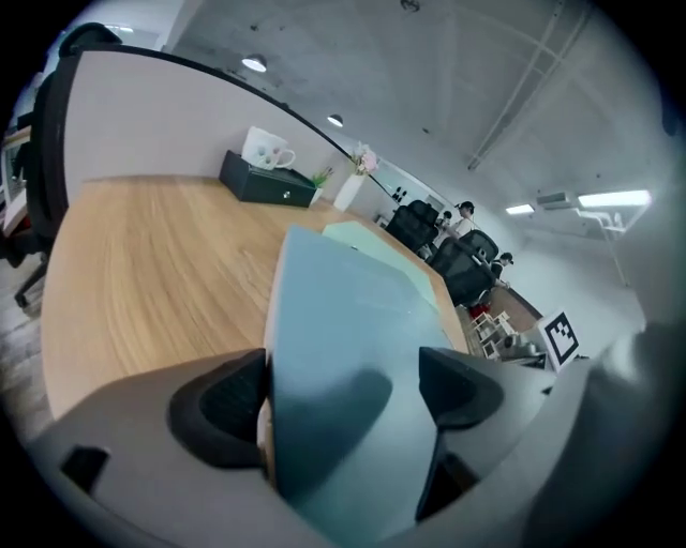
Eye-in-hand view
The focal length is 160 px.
- camera to point x=437, y=376 distance pls
A rough figure will do.
- About 65 mm from the camera.
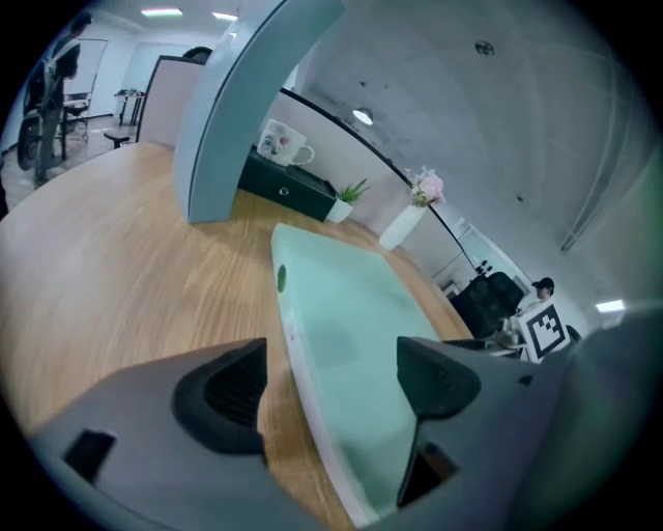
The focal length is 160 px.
- camera to point x=209, y=261 distance pls
A rough figure will do.
- About 142 mm from the camera.
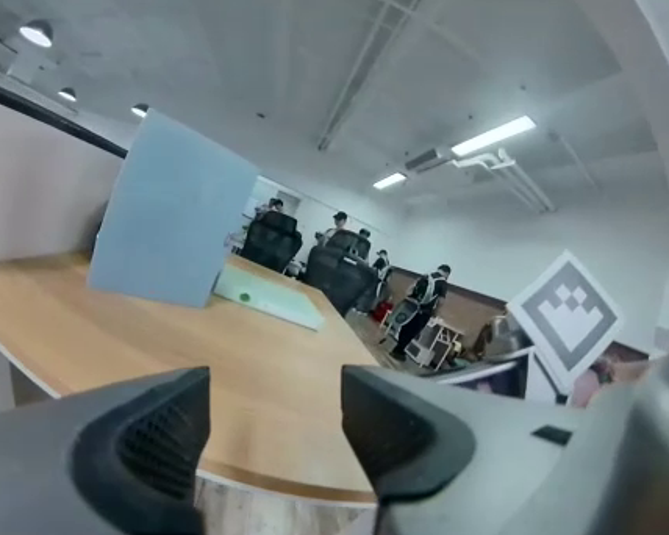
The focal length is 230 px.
- camera to point x=249, y=64 distance pls
A rough figure will do.
- About 3195 mm from the camera.
